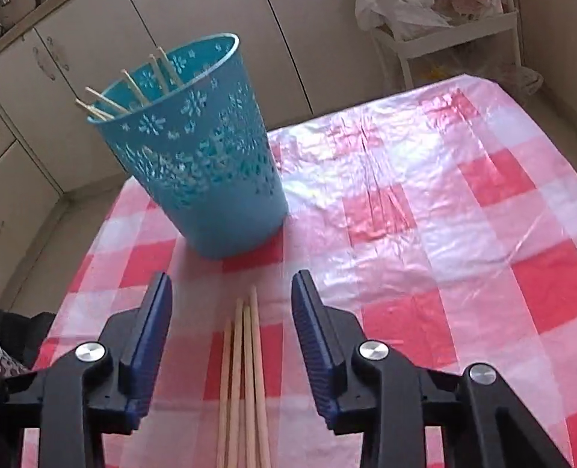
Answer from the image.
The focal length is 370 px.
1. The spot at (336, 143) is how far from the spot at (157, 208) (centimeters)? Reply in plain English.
In the real scene, the spot at (157, 208) and the spot at (336, 143) are separated by 21.2 cm, point to point.
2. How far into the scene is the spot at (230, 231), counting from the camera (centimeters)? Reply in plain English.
Along the camera's viewing axis, the spot at (230, 231) is 29.6 cm out.
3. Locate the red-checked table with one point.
(470, 270)
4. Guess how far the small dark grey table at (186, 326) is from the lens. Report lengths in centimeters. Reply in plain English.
There isn't a small dark grey table in this view.
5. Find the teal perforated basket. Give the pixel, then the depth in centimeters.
(200, 163), 24.0 cm
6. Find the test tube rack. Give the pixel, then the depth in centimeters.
I can't find the test tube rack in this picture.
